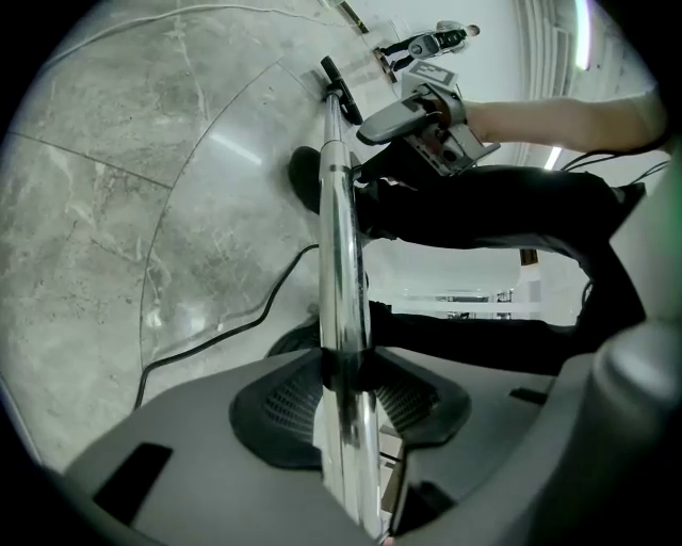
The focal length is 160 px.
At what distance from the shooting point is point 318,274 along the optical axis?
33.6 centimetres

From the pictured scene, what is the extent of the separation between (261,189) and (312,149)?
139 mm

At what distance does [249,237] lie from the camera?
8.44 inches

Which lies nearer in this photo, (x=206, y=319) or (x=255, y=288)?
(x=206, y=319)

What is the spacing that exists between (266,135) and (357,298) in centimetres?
31.7

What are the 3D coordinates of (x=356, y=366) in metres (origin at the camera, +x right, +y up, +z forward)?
(0.008, -0.065, 0.101)

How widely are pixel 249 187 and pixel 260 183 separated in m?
0.020

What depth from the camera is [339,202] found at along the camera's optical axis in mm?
124

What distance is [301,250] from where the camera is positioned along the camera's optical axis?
0.976 ft

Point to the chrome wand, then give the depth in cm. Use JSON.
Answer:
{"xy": [341, 244], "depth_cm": 11.8}

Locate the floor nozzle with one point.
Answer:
(334, 80)

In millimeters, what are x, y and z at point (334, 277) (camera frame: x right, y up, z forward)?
(-7, -4, 114)

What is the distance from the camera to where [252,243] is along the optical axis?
217 millimetres

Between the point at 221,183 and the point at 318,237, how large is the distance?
0.204 metres

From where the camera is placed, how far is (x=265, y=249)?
0.775ft

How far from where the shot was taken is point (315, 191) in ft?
0.965

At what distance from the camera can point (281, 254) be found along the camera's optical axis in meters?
0.262

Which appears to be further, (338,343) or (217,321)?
(217,321)

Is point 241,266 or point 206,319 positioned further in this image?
point 241,266
